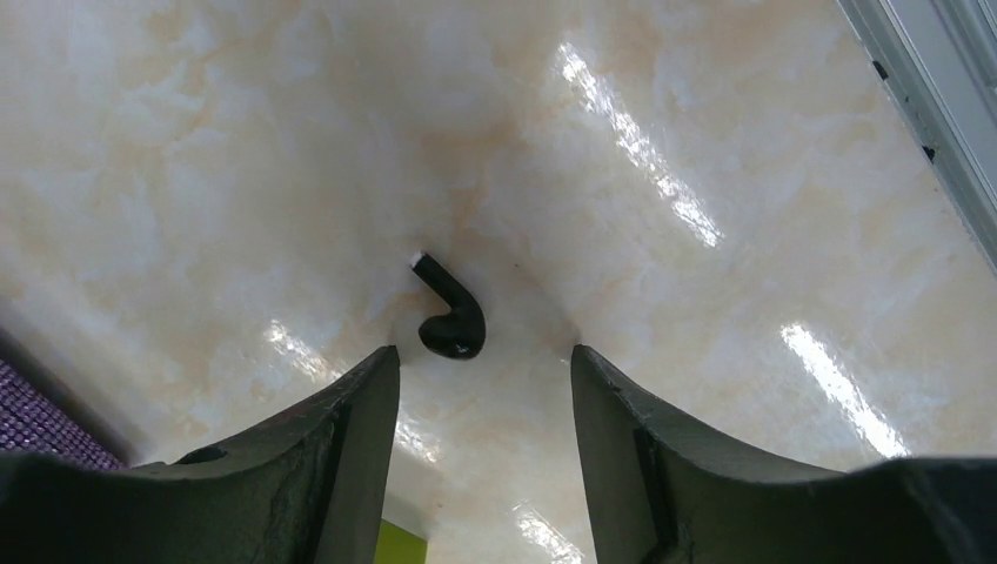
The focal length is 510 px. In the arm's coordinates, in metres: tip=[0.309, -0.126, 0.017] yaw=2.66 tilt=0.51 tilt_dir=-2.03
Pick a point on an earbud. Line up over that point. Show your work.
Earbud: at (452, 334)
Spot straight below the gripper: (485, 350)
Offset right in the image ≈ -0.009 m
Offset up in the image ≈ 0.009 m
Image right, in the arm's axes = (cos(yaw), sin(yaw)) = (cos(2.66), sin(2.66)) = (-0.886, 0.463)
Image up, in the arm's axes = (-sin(yaw), cos(yaw)) = (-0.463, -0.886)
Move = offset right × image right + offset up × image up = -0.009 × (-0.886, 0.463) + 0.009 × (-0.463, -0.886) = (0.004, -0.012) m
New position = tip + move = (0.309, -0.126) + (0.004, -0.012) = (0.313, -0.138) m
Length of the move = √(0.004² + (-0.012)²) = 0.013 m
Lined up before the move (within 0.02 m)? 0.013 < 0.02, so yes
